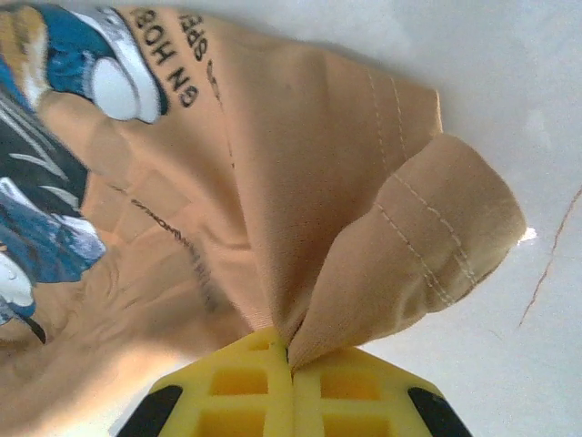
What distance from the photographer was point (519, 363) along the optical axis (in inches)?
5.83

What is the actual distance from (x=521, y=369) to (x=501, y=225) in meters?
0.112

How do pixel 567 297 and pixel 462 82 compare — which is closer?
pixel 462 82

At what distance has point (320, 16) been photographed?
111 millimetres

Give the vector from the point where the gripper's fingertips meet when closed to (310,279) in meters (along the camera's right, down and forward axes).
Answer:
(0.004, -0.017, 0.004)

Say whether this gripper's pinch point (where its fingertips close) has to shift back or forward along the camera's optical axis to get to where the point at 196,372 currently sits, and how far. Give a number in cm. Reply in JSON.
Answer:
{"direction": "back", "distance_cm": 2.5}

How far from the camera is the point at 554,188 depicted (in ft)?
0.365

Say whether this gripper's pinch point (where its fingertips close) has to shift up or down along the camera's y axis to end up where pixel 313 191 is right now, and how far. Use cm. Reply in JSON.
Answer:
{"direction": "up", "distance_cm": 4.2}

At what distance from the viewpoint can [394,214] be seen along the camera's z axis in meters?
0.075

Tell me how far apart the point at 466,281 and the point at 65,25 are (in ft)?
0.498

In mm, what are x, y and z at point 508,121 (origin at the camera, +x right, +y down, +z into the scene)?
(66, -29, 107)

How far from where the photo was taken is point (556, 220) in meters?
0.115

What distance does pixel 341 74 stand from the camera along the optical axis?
0.113 meters

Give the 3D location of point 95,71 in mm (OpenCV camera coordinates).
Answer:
(-70, -53, 128)

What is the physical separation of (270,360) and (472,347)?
0.387ft

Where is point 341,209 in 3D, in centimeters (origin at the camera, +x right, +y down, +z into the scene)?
(1.6, -0.3, 10.9)

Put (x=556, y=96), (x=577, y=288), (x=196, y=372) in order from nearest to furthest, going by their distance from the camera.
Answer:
(x=196, y=372), (x=556, y=96), (x=577, y=288)

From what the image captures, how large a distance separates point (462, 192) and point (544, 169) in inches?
2.26

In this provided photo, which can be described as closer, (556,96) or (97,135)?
(556,96)

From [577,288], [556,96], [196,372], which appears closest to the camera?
[196,372]

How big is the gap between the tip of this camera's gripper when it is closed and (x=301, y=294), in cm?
1.4

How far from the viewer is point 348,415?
0.191 feet

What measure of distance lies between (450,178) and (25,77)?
0.501 ft

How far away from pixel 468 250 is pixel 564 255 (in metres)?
0.074

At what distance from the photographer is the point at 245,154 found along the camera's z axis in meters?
0.109

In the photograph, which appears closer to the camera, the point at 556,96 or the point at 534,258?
the point at 556,96

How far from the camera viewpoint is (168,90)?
0.127m
